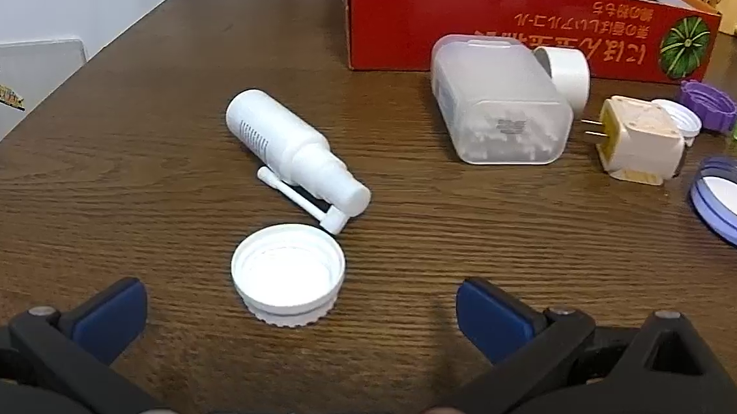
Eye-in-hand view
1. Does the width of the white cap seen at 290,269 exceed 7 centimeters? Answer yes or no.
no
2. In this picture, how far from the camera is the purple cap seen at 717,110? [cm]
25.3 centimeters
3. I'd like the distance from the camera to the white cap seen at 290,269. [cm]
17.3 centimeters
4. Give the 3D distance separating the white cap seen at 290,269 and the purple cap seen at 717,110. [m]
0.320 meters
